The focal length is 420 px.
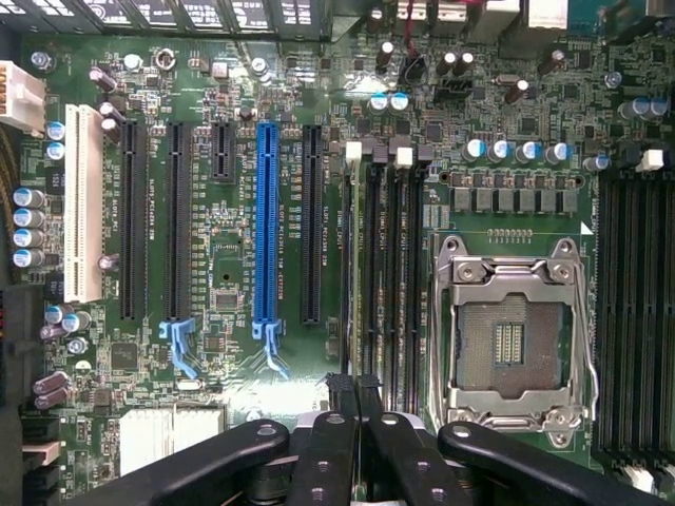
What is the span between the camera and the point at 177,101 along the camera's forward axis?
0.632 feet

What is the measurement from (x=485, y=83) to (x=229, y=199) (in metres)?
0.134

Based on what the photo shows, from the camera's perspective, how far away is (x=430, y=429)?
19.8 cm

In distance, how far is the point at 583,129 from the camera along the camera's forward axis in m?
0.200

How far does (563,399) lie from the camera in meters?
0.197

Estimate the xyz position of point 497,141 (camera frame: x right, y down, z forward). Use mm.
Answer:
(74, -54, 191)

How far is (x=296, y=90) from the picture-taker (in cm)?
19.5

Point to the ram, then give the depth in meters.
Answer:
(357, 265), 0.188 meters

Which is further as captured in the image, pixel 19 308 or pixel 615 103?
pixel 615 103

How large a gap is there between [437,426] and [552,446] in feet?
0.195

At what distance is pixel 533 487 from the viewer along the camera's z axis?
0.274 ft

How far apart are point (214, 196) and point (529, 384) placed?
0.175 m

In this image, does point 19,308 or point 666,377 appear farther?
point 666,377

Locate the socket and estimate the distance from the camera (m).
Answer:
(512, 337), 0.198 m

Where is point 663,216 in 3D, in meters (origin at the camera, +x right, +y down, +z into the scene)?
(0.159, -0.020, 0.199)

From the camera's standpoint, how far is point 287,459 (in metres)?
0.095

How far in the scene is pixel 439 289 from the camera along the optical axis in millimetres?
197

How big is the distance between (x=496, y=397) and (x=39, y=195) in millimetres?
232
